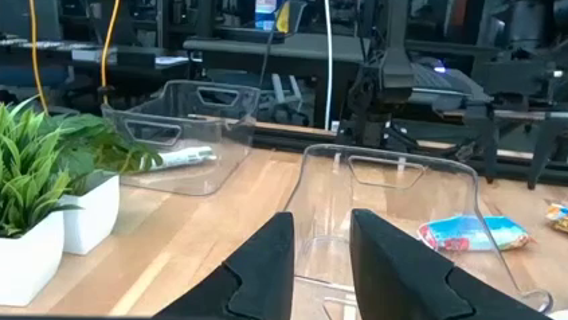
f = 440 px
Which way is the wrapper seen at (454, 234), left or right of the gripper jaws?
right

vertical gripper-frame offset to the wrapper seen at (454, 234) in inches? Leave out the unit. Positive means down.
7

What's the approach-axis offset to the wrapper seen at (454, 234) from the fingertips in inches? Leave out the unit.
12

